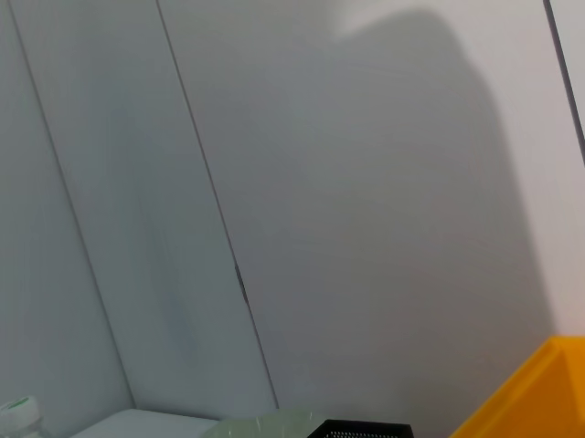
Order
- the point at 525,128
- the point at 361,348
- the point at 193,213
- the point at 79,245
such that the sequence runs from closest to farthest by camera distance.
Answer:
the point at 525,128
the point at 361,348
the point at 193,213
the point at 79,245

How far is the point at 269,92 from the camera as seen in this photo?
22.22 inches

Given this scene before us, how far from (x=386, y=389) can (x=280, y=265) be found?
172 mm

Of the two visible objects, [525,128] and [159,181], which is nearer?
[525,128]

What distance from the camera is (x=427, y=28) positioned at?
436 mm

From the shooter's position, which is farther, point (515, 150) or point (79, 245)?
point (79, 245)

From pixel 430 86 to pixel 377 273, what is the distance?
0.18 metres

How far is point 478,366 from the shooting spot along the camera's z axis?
18.77 inches

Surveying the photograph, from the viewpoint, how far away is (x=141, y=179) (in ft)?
2.54

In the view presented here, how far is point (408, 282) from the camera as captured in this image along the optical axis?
504mm

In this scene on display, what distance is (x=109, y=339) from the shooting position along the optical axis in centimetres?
96.3

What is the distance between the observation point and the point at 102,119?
2.649 feet

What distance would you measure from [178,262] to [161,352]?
7.14 inches

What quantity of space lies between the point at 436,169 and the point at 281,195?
0.613 feet

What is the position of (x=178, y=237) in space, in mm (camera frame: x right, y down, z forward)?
(-161, 24, 745)

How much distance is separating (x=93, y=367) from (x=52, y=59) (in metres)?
0.50

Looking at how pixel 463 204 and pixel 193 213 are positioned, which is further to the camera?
pixel 193 213

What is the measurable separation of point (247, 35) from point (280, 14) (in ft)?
0.17

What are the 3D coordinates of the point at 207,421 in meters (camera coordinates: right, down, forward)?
(-0.128, 0.285, 0.788)

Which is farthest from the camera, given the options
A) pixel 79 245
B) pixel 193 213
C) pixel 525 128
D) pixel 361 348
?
pixel 79 245

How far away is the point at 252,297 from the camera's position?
66.6 cm

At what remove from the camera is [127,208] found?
0.82m

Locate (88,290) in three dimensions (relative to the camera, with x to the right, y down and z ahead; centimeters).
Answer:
(-35.9, 12.1, 95.1)
